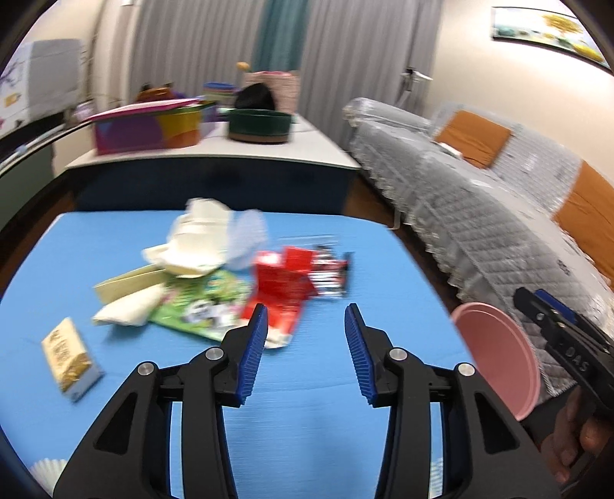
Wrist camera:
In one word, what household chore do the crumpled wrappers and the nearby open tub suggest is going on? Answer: Tidying
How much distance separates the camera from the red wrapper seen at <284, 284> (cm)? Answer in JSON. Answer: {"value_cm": 23.4}
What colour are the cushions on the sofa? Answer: Orange-brown
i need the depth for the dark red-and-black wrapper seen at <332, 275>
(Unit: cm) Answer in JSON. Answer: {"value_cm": 28.4}
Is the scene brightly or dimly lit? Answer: The scene is brightly lit.
